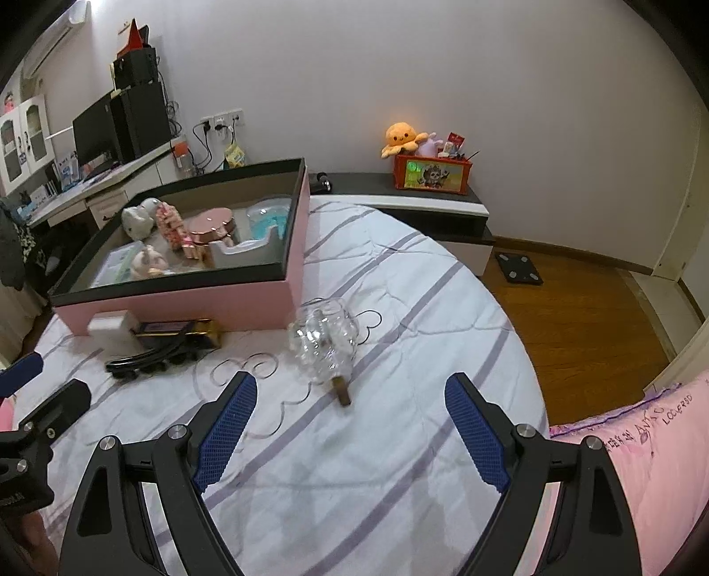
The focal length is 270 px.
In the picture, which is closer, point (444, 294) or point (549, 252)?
point (444, 294)

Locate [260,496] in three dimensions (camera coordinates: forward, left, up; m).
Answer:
(0.116, 0.048, -0.105)

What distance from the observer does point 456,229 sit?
104.7 centimetres

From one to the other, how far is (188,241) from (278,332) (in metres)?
0.15

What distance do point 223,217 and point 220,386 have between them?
142 mm

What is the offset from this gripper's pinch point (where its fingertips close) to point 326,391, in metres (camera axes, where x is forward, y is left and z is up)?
(0.033, 0.015, -0.018)

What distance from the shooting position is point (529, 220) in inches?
52.20

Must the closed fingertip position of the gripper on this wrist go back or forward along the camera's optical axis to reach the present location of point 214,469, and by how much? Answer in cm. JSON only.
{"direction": "back", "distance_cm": 6.3}

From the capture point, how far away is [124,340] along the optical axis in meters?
0.16

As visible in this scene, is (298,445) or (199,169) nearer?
(298,445)

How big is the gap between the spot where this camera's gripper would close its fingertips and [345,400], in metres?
0.03

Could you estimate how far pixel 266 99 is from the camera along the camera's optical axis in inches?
38.32

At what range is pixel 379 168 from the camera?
122.1cm

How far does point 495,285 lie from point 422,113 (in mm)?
915

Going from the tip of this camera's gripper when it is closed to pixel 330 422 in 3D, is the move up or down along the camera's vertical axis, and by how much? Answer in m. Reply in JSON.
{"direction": "down", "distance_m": 0.032}

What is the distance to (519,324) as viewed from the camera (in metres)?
1.08

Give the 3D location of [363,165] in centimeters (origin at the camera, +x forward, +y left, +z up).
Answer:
(121.8, -6.8, 67.7)

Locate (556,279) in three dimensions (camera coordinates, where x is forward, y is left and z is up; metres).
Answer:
(1.293, -1.243, 0.145)

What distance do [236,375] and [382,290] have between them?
14.4 centimetres

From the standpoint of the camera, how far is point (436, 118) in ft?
3.32

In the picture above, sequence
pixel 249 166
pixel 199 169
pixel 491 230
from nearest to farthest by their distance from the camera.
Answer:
pixel 249 166 → pixel 199 169 → pixel 491 230

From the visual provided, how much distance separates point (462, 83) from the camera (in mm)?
860

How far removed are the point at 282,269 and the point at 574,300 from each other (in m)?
1.68

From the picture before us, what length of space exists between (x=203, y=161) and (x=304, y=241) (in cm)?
135.9

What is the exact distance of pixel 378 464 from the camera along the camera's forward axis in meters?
0.13

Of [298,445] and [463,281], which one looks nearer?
[298,445]

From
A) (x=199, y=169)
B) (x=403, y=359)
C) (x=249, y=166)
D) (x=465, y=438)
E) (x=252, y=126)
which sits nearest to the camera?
(x=465, y=438)
